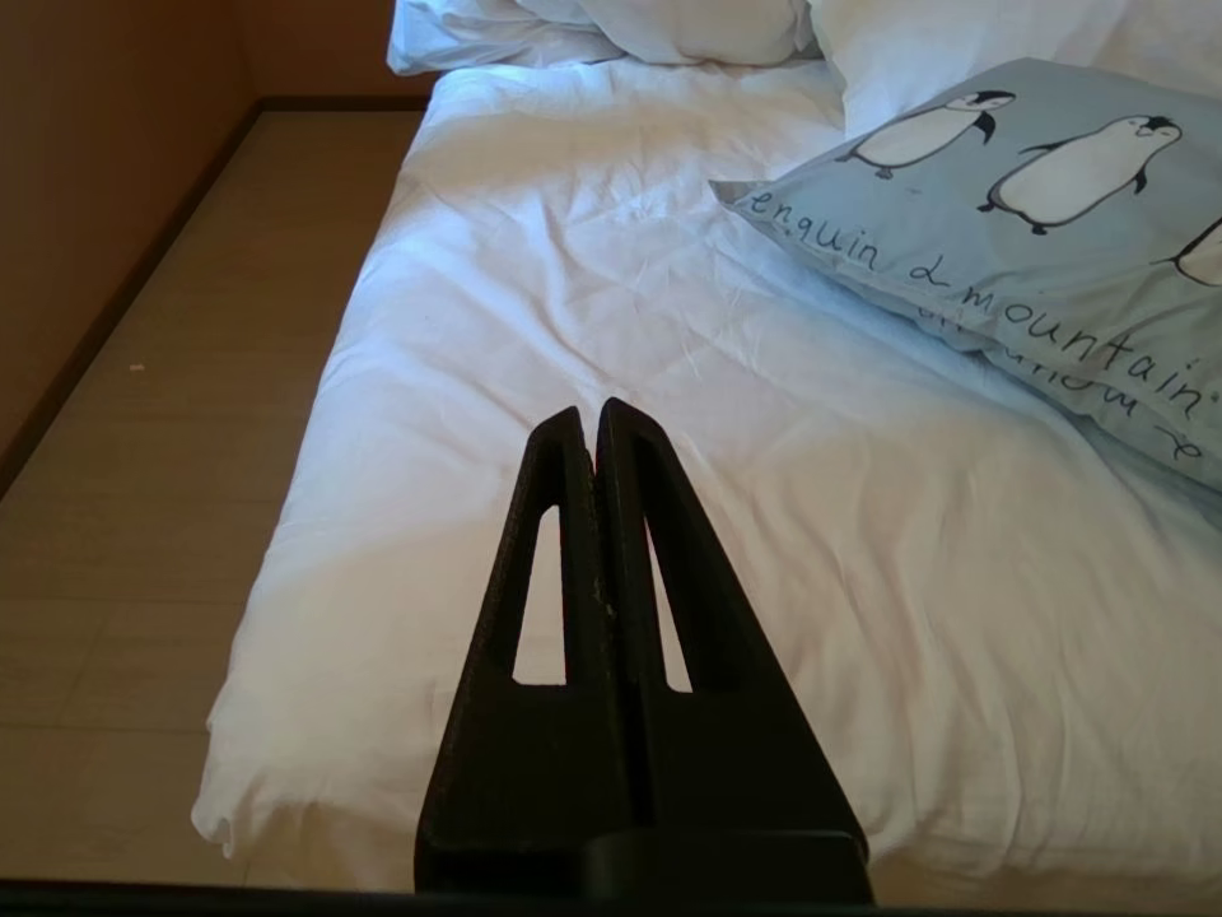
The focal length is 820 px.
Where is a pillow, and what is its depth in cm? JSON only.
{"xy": [1076, 241], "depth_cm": 51.6}
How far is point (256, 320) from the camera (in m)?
1.706
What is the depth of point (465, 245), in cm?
74.6
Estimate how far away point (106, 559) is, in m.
1.263
